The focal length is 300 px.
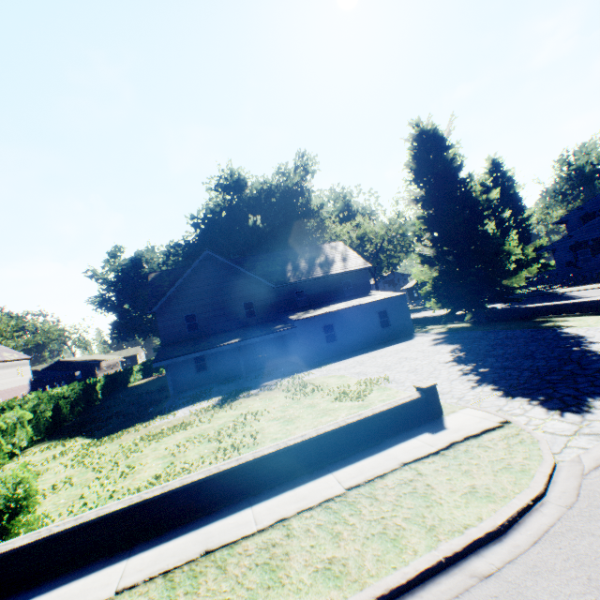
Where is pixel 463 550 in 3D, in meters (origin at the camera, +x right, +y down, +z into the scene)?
(2.16, 3.31, 3.96)

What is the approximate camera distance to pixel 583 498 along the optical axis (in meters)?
4.37

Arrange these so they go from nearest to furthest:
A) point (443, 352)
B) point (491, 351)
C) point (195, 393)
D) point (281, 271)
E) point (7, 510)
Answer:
point (7, 510), point (491, 351), point (443, 352), point (195, 393), point (281, 271)

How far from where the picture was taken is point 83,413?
24.8 meters

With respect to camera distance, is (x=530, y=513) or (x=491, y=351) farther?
(x=491, y=351)

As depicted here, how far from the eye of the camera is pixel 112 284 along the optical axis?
6706 centimetres

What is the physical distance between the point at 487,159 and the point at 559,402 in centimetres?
6734

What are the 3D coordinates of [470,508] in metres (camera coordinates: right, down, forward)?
(2.60, 3.19, 4.58)

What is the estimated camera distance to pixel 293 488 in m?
6.27

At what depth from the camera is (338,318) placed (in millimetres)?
23906

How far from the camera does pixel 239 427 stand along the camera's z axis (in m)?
11.4

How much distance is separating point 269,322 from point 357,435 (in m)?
19.0

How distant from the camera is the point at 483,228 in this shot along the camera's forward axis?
21906 millimetres

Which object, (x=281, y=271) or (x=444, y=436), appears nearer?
(x=444, y=436)

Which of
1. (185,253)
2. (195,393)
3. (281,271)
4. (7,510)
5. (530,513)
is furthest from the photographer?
(185,253)

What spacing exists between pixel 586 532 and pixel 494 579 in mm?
1449

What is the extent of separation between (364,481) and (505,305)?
30268mm

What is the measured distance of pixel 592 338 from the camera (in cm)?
1194

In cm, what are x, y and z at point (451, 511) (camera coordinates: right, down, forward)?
(233, 325, 461)

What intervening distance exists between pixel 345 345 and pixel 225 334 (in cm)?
975

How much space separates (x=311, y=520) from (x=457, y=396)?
21.0 ft

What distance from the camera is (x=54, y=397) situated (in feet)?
66.8

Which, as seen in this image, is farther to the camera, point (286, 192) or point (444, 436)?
point (286, 192)
